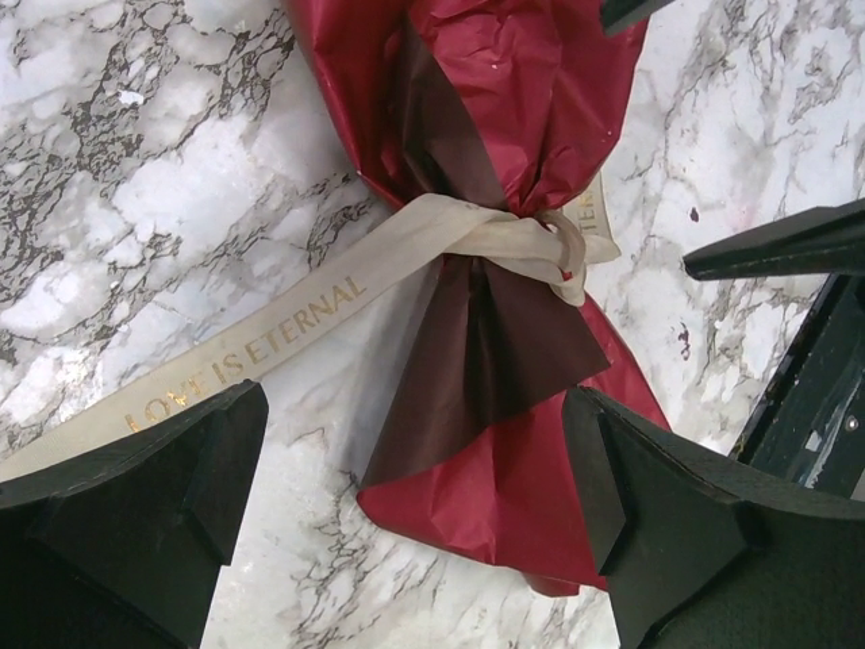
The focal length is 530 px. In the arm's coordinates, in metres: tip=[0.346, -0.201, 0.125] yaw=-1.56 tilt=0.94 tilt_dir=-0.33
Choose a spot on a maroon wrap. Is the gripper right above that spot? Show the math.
Maroon wrap: pixel (488, 102)
Going straight down, the gripper lands at: (327, 371)
Error right in the picture ≈ 0.054 m
Error up in the picture ≈ 0.113 m
Picture right, in the arm's axes = (cos(yaw), sin(yaw)) = (cos(-1.56), sin(-1.56)) = (0.011, -1.000)
Picture up, in the arm's axes = (-sin(yaw), cos(yaw)) = (1.000, 0.011)
Move = error right × picture right + error up × picture up = 0.054 × (0.011, -1.000) + 0.113 × (1.000, 0.011) = (0.114, -0.053) m
Goal = tip + move = (0.346, -0.201) + (0.114, -0.053) = (0.460, -0.254) m
Distance to move = √(0.114² + (-0.053)²) = 0.126 m
Lined up (within 0.02 m)? 0.126 ≥ 0.02, so no
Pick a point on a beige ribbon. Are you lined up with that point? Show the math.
Beige ribbon: pixel (565, 239)
Going straight down, the gripper lands at: (327, 371)
Error right in the picture ≈ 0.087 m
Error up in the picture ≈ 0.057 m
Picture right, in the arm's axes = (cos(yaw), sin(yaw)) = (cos(-1.56), sin(-1.56)) = (0.011, -1.000)
Picture up, in the arm's axes = (-sin(yaw), cos(yaw)) = (1.000, 0.011)
Move = error right × picture right + error up × picture up = 0.087 × (0.011, -1.000) + 0.057 × (1.000, 0.011) = (0.058, -0.086) m
Goal = tip + move = (0.346, -0.201) + (0.058, -0.086) = (0.404, -0.287) m
Distance to move = √(0.058² + (-0.086)²) = 0.104 m
Lined up (within 0.02 m)? 0.104 ≥ 0.02, so no
